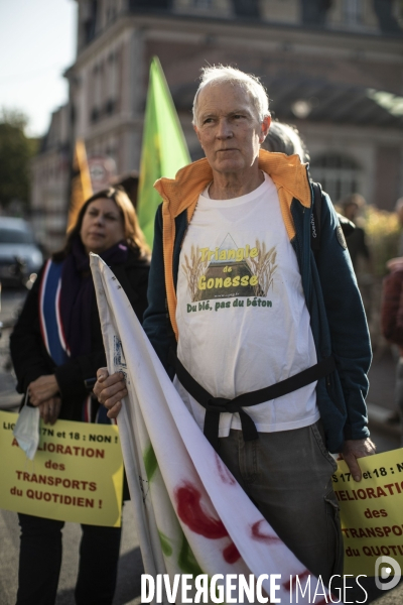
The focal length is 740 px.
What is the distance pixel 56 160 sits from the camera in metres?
50.0

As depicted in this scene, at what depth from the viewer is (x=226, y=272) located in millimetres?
2410

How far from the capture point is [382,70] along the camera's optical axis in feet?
108

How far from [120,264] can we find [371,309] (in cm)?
777

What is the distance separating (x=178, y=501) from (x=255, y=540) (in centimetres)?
27

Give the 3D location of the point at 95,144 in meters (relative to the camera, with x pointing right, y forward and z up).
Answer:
(-5.12, 35.59, 7.59)

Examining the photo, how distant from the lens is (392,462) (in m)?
2.49

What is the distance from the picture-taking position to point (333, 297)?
246cm

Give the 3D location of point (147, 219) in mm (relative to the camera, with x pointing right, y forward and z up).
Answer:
(-372, 5102, 574)

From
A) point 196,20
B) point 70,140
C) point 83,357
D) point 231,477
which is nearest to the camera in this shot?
point 231,477

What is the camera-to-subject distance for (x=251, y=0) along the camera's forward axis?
31.2m

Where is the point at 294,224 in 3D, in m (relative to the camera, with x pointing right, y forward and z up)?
(0.30, 2.41, 0.25)

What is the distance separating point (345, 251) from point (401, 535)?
98cm

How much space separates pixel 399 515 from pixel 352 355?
567 mm

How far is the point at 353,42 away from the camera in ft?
106

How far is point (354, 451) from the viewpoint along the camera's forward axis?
2496mm

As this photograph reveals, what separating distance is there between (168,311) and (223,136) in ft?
2.15

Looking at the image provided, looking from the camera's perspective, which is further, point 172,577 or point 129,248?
point 129,248

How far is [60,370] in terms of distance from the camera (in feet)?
10.4

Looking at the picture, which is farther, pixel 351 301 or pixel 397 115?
pixel 397 115

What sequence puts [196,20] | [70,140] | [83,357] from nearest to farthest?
[83,357], [70,140], [196,20]

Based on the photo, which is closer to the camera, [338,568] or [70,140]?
[338,568]

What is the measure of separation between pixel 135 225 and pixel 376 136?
29149mm
